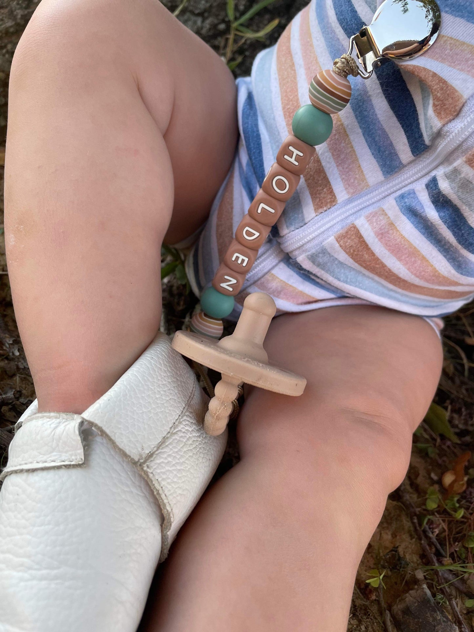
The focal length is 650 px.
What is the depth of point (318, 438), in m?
0.237
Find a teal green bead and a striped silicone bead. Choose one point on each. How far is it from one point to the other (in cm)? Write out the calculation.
Teal green bead: pixel (311, 125), depth ≈ 23.4 cm
Striped silicone bead: pixel (330, 91), depth ≈ 23.1 cm
Offset in the image plane ≈ 1.3 cm
Depth offset = 23.4 - 23.1 = 0.3 cm
Straight-line distance = √(offset in the image plane² + depth offset²) = √(1.3² + 0.3²) = 1.3 cm
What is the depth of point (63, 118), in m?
0.220
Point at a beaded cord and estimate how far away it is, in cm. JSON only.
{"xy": [275, 193], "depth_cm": 24.1}
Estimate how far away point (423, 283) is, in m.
0.277
